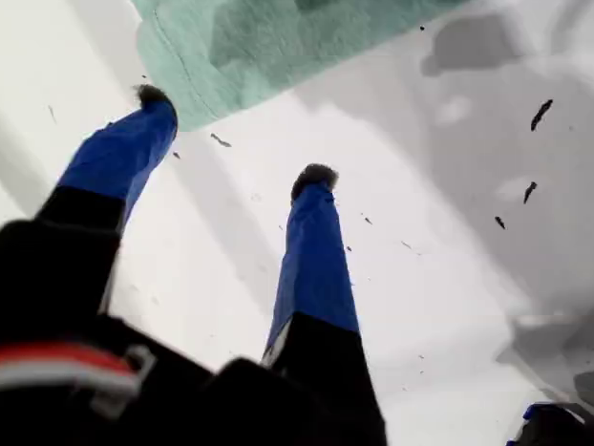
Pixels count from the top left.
> What's the depth to pixel (280, 40) (mm)? Number only.
179
> depth of pixel (315, 24)
Answer in mm. Number only.
170
> Pixel (240, 101) and pixel (296, 20): which is further from the camera?
pixel (240, 101)
> Give me the depth of pixel (161, 12). Answer in mm. Number only.
190
> Is pixel (306, 165) farther from the camera than pixel (281, 62), or is it the other way around?
pixel (306, 165)
